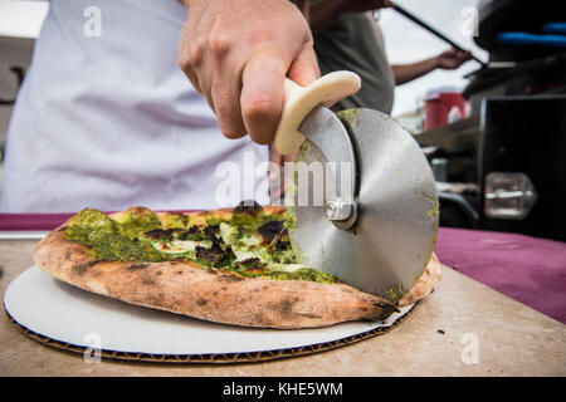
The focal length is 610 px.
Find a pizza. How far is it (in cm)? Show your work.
Position in the image: (208, 268)
Edges: (42, 241), (427, 294)
Span in the image = √((427 - 42)² + (294 - 241)²) = 389 px
Actual span ≈ 26.0 cm
Distance from the camera = focal length × actual span / span in the image = 610 × 26.0 / 389 = 40.8 cm
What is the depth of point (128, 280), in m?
0.377
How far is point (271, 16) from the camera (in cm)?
41.9
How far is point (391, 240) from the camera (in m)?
0.368
